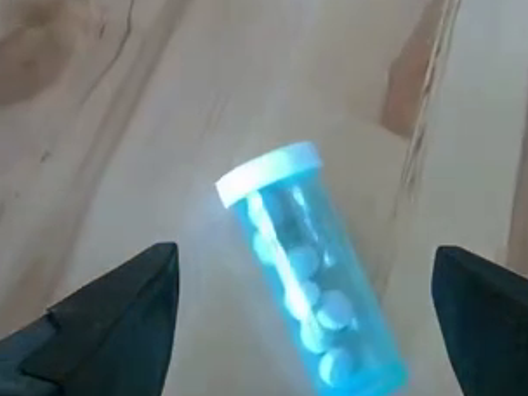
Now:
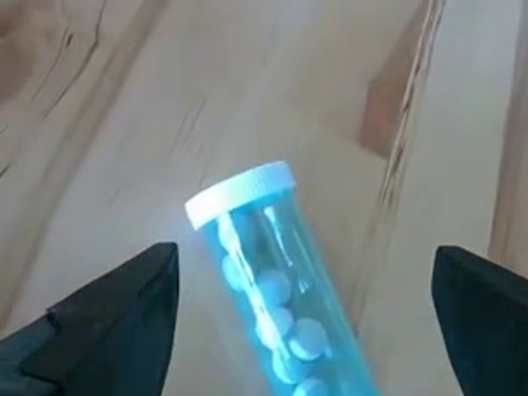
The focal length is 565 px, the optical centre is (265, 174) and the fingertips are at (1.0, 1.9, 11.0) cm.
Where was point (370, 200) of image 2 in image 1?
[394, 179]
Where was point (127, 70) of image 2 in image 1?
[157, 59]
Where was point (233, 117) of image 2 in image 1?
[260, 101]
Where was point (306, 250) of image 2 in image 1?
[332, 227]
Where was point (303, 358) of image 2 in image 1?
[330, 328]
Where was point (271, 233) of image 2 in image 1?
[299, 211]
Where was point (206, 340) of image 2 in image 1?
[239, 312]
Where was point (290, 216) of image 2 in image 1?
[316, 194]
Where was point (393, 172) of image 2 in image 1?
[415, 153]
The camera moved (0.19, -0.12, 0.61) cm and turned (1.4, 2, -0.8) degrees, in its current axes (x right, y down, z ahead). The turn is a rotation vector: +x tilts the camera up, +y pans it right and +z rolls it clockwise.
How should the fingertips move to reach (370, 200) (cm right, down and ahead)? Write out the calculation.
Same point in image 1: (394, 179)
Lens distortion: small
Without the rotation = (394, 179) rotated by (-1.4, -2, 0.8) degrees = (373, 194)
Disparity in y = 194 - 200 = -6 px, too small to triangulate
Depth ≈ 17.0 cm
Right of the camera = (x - centre x) * depth / focal length = (370 - 265) * 17.0 / 565 = 3.2 cm
Down from the camera = (y - centre y) * depth / focal length = (200 - 174) * 17.0 / 565 = 0.8 cm
Offset = (right, down, depth) - fingertips = (3.2, 0.8, 17.0) - (1.0, 1.9, 11.0) = (2.2, -1.1, 6.0) cm
Between the fingers? no
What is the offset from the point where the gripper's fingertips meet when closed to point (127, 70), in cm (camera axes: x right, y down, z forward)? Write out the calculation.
Same point in image 1: (157, 59)
Lens distortion: small
Without the rotation = (157, 59) rotated by (-1.4, -2, 0.8) degrees = (139, 71)
Disparity in x = 139 - 127 = 12 px
Pixels from centre = 139 - 265 = -126 px
Depth = (focal length * move right - pixels from centre * move ahead) / disparity = (565 * 0.19 - (-126) * 0.61) / 12 = (107.35 - (-76.86)) / 12 = 184.21 / 12 = 15.4 cm
Right of the camera = (x - centre x) * depth / focal length = (127 - 265) * 15.4 / 565 = -3.8 cm
Down from the camera = (y - centre y) * depth / focal length = (70 - 174) * 15.4 / 565 = -2.8 cm
Offset = (right, down, depth) - fingertips = (-3.8, -2.8, 15.4) - (1.0, 1.9, 11.0) = (-4.8, -4.7, 4.4) cm
Between the fingers? no
